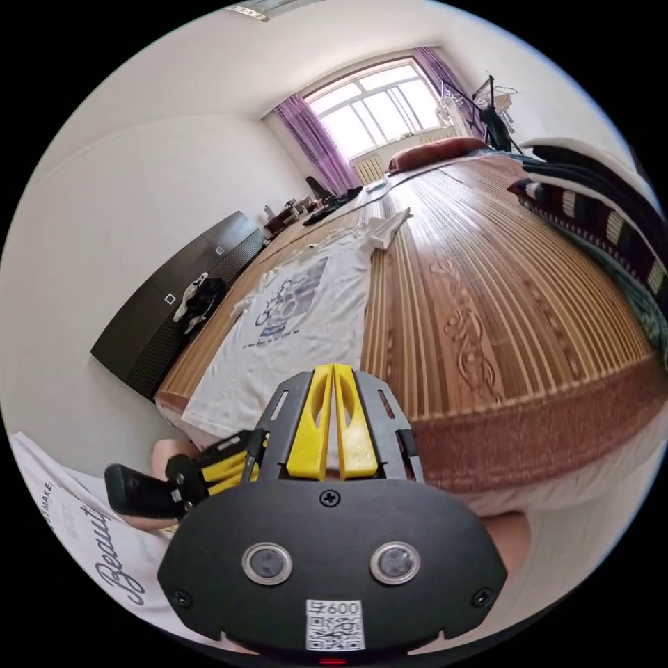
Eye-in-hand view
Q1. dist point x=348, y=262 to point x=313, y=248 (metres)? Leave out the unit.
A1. 0.325

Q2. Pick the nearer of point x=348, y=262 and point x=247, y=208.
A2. point x=348, y=262

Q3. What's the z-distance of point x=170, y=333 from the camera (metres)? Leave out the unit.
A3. 1.227

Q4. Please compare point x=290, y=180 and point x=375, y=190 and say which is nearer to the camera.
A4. point x=375, y=190

